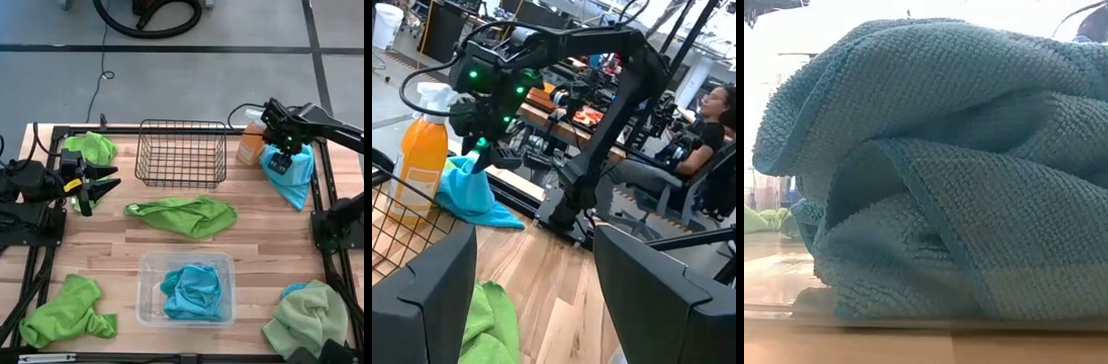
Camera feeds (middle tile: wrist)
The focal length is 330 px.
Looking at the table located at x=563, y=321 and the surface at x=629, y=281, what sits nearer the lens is the surface at x=629, y=281.
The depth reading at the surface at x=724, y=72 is four hundred eighty-nine centimetres.
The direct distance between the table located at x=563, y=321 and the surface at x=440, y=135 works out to thirty-seven centimetres.
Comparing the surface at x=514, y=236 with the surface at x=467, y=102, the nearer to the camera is the surface at x=467, y=102.
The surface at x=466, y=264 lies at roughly eight centimetres from the camera.
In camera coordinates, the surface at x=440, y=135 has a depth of fifty-three centimetres.
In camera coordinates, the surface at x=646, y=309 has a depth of eight centimetres.
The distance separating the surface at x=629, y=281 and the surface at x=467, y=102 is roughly forty-nine centimetres.
